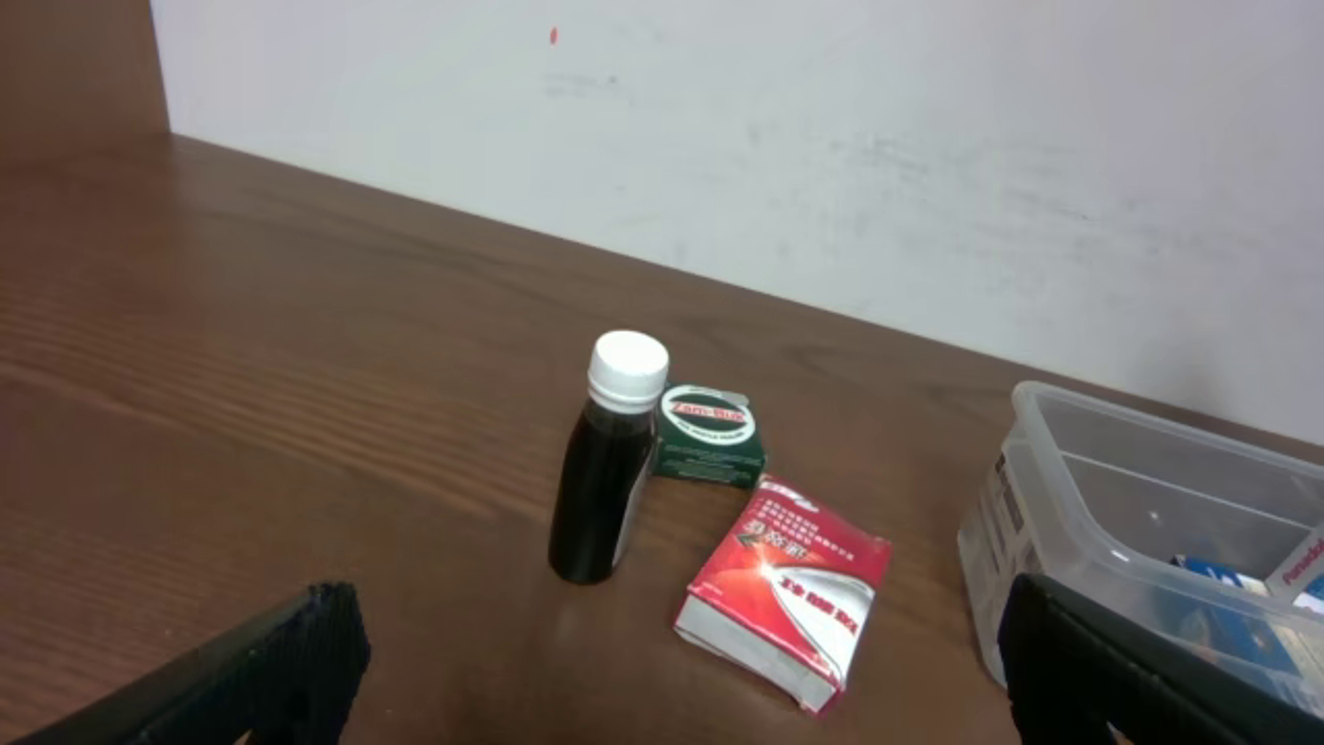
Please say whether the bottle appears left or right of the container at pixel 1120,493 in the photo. left
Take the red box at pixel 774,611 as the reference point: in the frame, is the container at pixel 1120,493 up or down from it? up
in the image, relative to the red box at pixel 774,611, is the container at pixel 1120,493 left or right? right
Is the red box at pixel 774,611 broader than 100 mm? no
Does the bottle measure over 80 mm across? no
